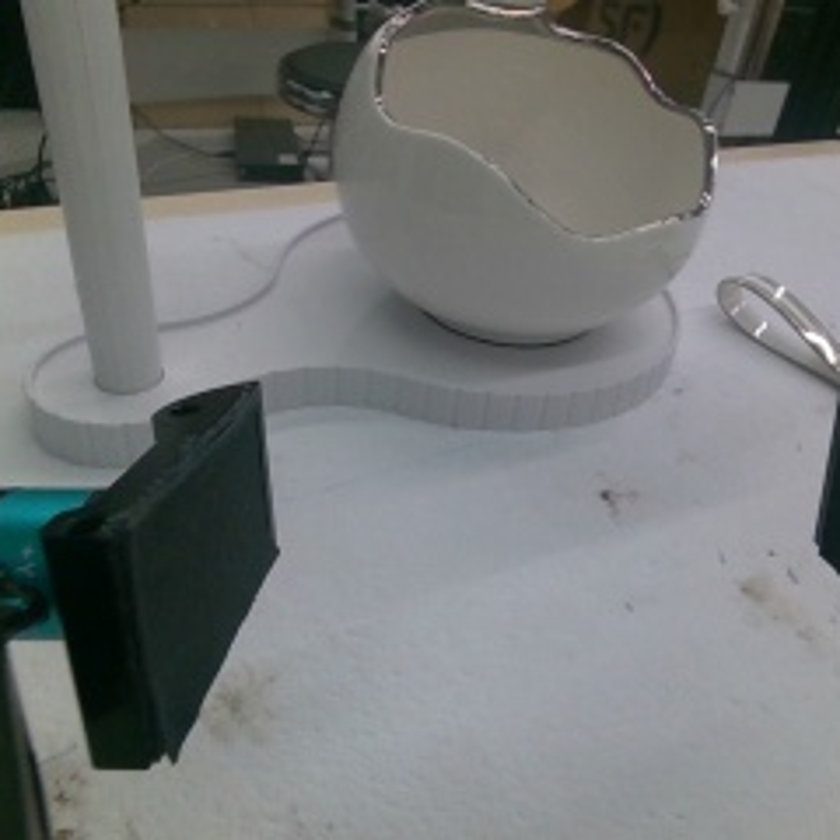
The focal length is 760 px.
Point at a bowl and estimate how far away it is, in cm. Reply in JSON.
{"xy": [477, 232], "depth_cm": 23.1}
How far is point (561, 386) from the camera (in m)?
0.266
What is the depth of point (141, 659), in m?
0.068
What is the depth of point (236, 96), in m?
1.774
